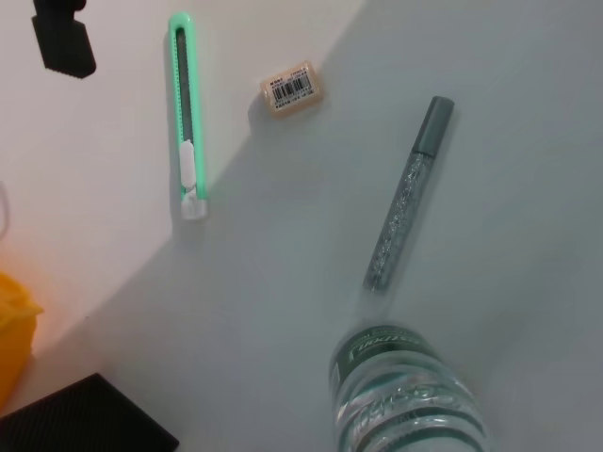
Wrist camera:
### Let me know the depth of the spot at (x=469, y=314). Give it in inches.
12.7 in

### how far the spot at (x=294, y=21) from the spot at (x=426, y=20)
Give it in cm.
7.7 cm

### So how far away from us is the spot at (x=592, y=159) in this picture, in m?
0.310 m

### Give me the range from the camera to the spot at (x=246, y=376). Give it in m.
0.350 m

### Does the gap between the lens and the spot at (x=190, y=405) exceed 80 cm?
no

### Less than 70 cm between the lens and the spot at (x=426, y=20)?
yes

